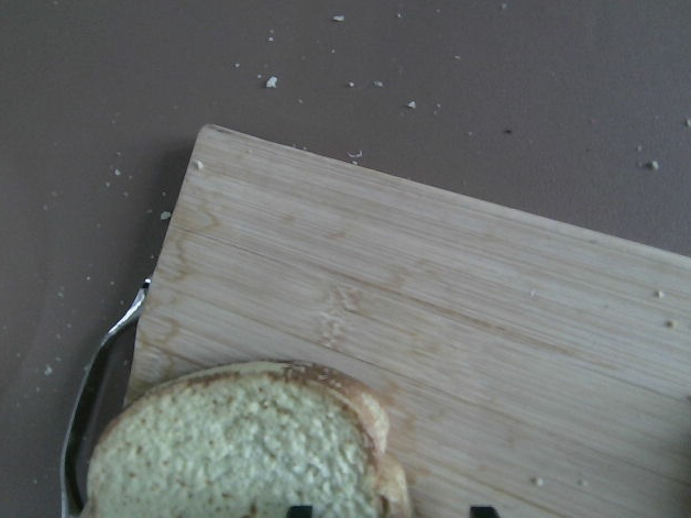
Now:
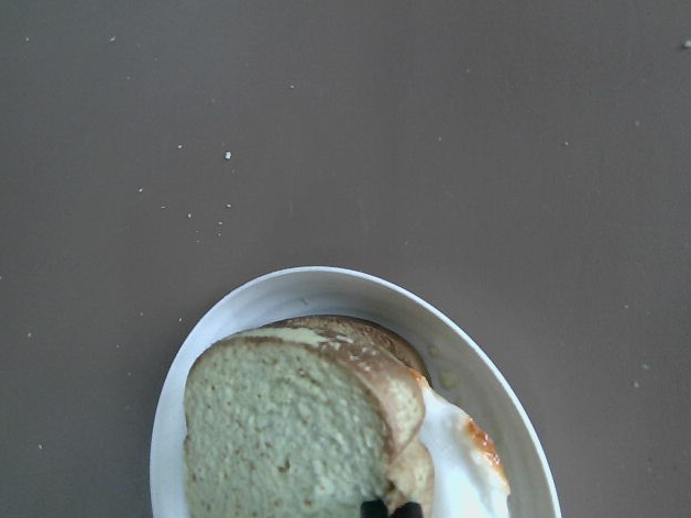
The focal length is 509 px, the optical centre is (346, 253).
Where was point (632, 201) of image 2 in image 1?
[83, 59]
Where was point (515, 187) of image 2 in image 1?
[14, 30]
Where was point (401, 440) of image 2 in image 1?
moved
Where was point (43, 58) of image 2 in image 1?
out of view
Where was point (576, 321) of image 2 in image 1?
[23, 151]
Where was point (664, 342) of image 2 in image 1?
[72, 175]
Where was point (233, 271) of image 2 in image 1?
out of view
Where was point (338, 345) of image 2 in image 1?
moved
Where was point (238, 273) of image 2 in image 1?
out of view
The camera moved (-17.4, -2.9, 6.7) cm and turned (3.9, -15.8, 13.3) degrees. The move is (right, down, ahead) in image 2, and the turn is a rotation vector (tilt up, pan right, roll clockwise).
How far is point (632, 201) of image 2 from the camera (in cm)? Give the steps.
Same point in image 1: (83, 59)
Lens distortion: small
With the camera's turn undone = (83, 59) rotated by (-3.9, 15.8, -13.3) degrees = (216, 157)
Parallax in x = 216 - 632 = -416 px
Pixels from centre = 216 - 346 = -130 px
Depth = (focal length × move right - pixels from centre × move ahead) / parallax = (509 × (-17.4) - (-130) × 6.7) / (-416) = (-8856.6 - (-871)) / (-416) = -7985.6 / (-416) = 19.2 cm
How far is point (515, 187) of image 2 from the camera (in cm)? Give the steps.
Same point in image 1: (14, 30)
Lens distortion: small
With the camera's turn undone = (14, 30) rotated by (-3.9, 15.8, -13.3) degrees = (160, 150)
Parallax in x = 160 - 515 = -355 px
Pixels from centre = 160 - 346 = -186 px
Depth = (focal length × move right - pixels from centre × move ahead) / parallax = (509 × (-17.4) - (-186) × 6.7) / (-355) = (-8856.6 - (-1246.2)) / (-355) = -7610.4 / (-355) = 21.4 cm
